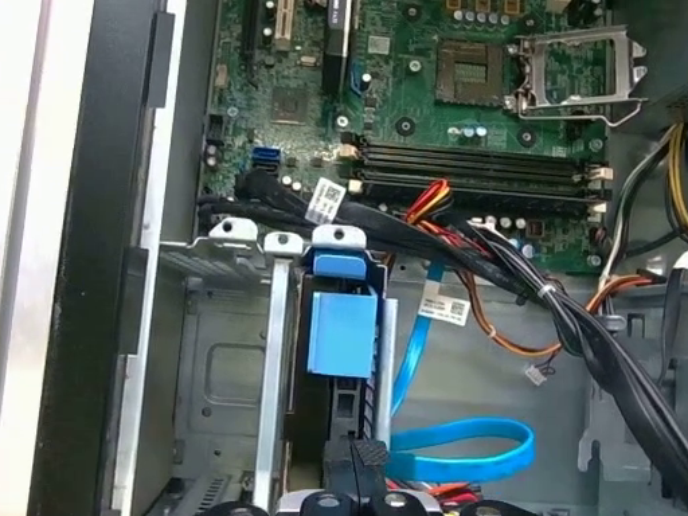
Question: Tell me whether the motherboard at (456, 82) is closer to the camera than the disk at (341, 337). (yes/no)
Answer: No.

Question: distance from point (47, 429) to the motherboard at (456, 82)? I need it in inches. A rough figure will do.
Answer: 11 in.

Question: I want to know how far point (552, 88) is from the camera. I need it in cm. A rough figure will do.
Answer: 34 cm.

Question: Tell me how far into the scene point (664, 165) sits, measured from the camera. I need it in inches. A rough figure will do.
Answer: 13 in.

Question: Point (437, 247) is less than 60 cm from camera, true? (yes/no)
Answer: Yes.

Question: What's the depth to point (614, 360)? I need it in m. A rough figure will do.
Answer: 0.24 m.

